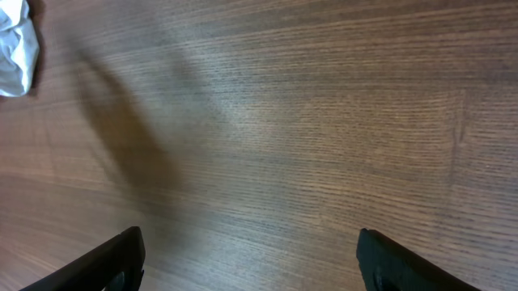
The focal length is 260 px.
1. Check whether the white cloth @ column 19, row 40 sits less than 21 in away from the jaw tips. Yes or no?
Yes
